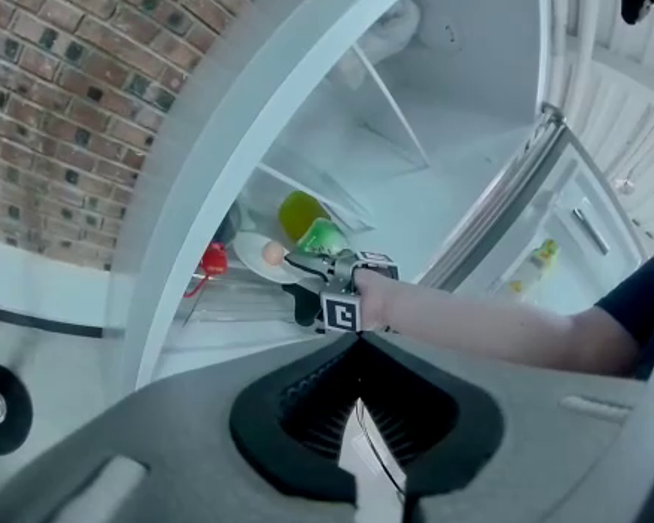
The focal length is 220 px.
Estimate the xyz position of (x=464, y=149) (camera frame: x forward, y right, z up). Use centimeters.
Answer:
(40.9, 31.0, 25.1)

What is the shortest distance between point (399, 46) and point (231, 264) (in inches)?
20.40

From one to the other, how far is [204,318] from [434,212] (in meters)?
0.503

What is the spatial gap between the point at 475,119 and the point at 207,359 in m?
0.750

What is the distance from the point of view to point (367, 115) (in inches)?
23.01

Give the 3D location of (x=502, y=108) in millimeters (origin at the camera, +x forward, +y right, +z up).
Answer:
(328, 382, 332)

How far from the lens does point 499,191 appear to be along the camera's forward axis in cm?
36.2

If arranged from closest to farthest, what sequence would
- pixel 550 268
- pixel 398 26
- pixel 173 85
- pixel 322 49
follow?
pixel 322 49 < pixel 398 26 < pixel 550 268 < pixel 173 85

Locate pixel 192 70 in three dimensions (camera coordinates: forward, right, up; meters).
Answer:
(0.406, -0.356, 0.448)

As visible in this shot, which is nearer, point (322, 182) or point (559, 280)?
point (559, 280)

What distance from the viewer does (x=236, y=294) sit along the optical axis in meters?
0.410

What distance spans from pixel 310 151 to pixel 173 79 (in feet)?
1.368

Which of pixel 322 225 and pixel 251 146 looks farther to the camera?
pixel 322 225

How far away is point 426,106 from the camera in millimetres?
468

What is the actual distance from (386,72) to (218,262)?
65.0cm

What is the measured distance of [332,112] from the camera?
542 millimetres

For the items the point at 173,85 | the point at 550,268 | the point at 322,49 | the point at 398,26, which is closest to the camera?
the point at 322,49

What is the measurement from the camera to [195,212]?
0.442 ft

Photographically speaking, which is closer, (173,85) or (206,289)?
(206,289)

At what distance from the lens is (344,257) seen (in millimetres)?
356

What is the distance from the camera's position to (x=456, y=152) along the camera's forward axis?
420 mm

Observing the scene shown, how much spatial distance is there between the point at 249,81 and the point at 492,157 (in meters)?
0.502

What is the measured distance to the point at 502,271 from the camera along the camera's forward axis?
353 millimetres
